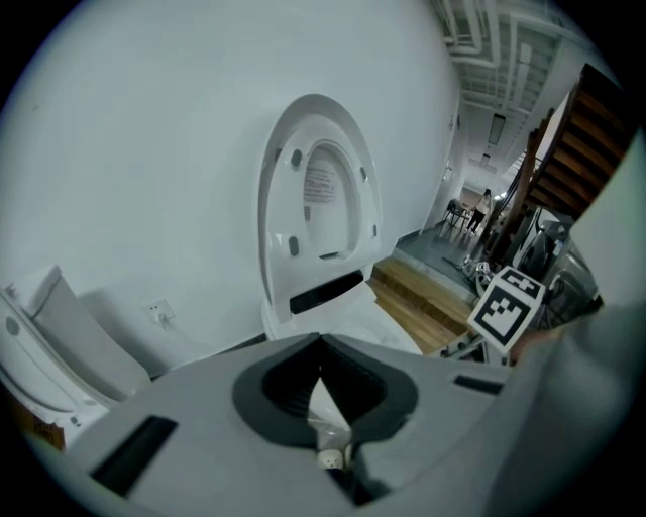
- point (214, 261) depth from viewpoint: 15.1 inches.
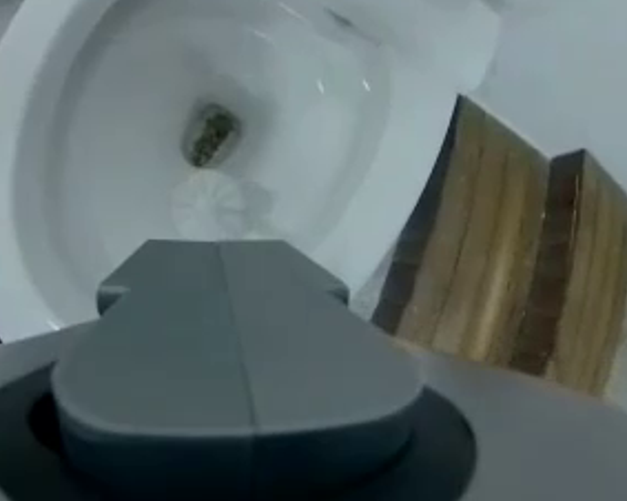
- point (16, 302) depth from viewpoint: 7.3 inches.
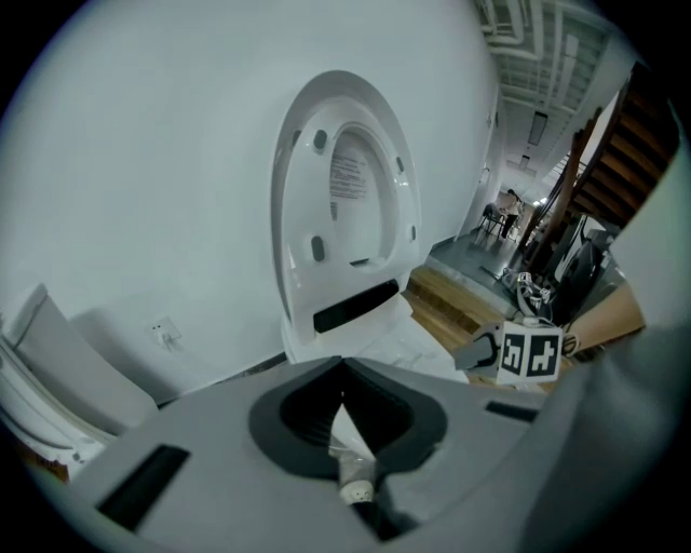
- point (488, 299) depth from viewpoint: 39.8 inches.
